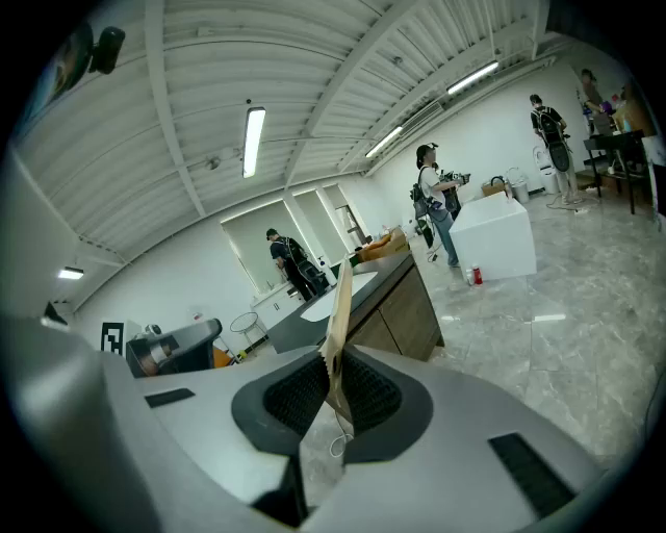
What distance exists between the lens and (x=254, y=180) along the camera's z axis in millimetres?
2879

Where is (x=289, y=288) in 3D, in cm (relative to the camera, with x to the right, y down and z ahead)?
(-86.6, 41.0, 293.4)

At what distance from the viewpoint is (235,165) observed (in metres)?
2.110

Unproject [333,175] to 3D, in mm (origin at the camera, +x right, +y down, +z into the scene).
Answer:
(-43, -2694, 4211)

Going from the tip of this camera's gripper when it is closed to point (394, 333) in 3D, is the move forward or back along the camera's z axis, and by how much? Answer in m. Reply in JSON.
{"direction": "forward", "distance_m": 0.562}

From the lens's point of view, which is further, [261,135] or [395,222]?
[395,222]

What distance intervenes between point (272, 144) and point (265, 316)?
301.8 cm

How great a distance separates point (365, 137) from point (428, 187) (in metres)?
2.694

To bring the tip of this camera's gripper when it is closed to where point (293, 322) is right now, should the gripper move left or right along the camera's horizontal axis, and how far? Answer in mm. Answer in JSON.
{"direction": "left", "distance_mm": 210}

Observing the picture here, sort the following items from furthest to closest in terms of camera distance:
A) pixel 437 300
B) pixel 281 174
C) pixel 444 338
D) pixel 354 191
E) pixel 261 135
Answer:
pixel 354 191 > pixel 281 174 > pixel 261 135 > pixel 437 300 > pixel 444 338

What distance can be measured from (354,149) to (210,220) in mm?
3854

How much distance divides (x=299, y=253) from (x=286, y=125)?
2.135 meters

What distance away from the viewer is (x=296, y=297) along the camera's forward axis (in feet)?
9.732

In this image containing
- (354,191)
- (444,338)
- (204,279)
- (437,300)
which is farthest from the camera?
(354,191)

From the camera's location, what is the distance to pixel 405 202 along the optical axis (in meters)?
4.595

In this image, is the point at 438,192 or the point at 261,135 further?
the point at 261,135

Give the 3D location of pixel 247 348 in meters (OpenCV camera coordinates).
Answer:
(-1.725, 1.586, 2.660)

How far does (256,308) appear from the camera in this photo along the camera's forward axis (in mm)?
2540

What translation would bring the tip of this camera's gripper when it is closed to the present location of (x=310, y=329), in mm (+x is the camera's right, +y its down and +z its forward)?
(-92, 200, 507)

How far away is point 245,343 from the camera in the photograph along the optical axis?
2.661m

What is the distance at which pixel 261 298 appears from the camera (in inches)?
104.30

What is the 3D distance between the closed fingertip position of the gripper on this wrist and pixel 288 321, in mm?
820

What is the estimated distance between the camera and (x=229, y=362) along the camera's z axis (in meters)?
1.569

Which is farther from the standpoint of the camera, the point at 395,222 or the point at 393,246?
the point at 395,222

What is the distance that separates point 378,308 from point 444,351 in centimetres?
79.4

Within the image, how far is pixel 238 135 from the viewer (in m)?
1.616

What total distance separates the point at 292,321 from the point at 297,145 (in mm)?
3124
